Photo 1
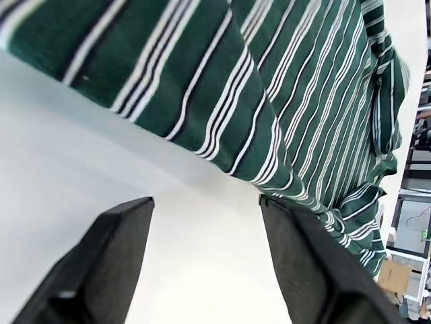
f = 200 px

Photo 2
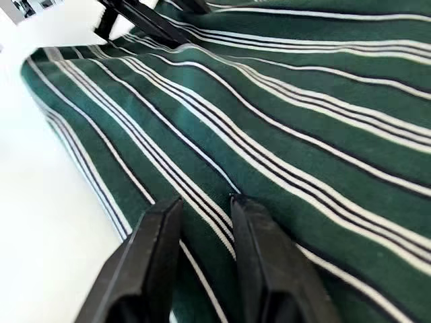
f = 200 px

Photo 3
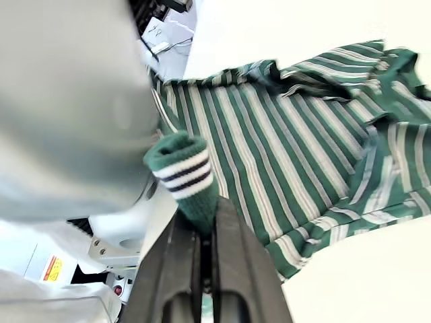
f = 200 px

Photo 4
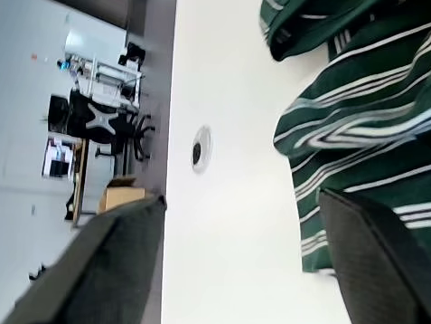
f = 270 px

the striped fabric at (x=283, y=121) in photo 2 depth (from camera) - 108 mm
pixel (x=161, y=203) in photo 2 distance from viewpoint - 83 mm
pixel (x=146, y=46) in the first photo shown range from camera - 73 mm
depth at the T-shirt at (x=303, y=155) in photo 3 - 235 mm
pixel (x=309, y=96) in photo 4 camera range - 183 mm
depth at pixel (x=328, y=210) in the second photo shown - 82 mm
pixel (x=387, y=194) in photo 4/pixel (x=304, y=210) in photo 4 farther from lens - pixel (x=304, y=210) in photo 4
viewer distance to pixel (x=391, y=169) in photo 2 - 82 mm
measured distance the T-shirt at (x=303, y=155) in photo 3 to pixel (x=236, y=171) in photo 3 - 80 mm
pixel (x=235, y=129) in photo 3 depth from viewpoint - 265 mm
